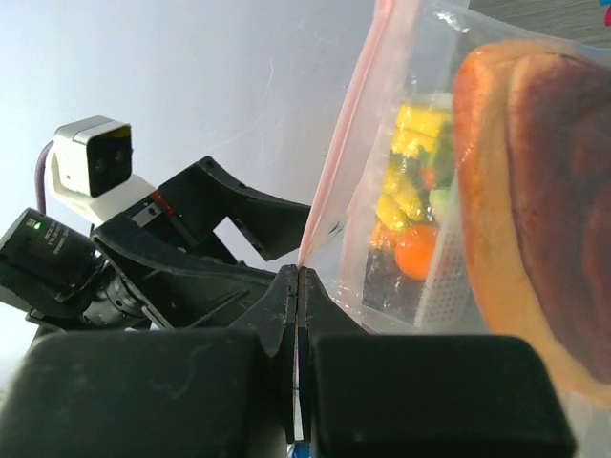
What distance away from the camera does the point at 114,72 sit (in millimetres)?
591

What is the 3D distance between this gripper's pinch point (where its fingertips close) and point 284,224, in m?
0.140

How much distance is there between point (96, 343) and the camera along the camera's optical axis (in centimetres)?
3.4

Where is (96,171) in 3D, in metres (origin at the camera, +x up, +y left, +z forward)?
(0.036, 0.132, 0.233)

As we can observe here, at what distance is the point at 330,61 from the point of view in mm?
660

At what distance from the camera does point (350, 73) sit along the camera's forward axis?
676mm

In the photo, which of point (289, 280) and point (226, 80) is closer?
point (289, 280)

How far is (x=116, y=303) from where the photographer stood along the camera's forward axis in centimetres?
27.5

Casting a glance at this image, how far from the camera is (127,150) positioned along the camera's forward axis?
0.255 m

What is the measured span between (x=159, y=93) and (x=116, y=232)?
1.616ft

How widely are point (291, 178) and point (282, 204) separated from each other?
455 millimetres

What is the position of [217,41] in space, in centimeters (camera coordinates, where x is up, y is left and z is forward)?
(30.8, 14.8, 61.1)

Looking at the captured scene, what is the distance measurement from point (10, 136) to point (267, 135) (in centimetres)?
41.0

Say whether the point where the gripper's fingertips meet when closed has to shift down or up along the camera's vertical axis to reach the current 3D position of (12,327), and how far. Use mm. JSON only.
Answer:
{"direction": "down", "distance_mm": 157}

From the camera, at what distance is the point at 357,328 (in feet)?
0.289

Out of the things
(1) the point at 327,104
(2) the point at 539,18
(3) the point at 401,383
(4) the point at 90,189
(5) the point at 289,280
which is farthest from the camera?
(1) the point at 327,104

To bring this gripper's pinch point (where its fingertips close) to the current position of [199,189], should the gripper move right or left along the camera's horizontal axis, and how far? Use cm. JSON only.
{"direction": "left", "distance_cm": 8.1}

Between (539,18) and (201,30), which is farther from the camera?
(201,30)

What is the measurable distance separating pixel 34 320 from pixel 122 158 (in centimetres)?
14.3

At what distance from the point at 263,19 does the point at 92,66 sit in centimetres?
28.3

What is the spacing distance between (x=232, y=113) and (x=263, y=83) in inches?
2.97

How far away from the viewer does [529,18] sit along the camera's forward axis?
48.3 cm

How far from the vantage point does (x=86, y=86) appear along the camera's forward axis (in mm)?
587

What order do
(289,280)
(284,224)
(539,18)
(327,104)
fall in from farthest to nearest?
(327,104)
(539,18)
(284,224)
(289,280)

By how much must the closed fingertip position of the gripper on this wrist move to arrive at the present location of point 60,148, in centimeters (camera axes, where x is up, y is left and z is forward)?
(6.6, 14.5, 7.3)

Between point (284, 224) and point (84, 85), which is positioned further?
point (84, 85)

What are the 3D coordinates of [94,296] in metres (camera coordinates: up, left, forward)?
(-0.051, 0.162, 0.282)
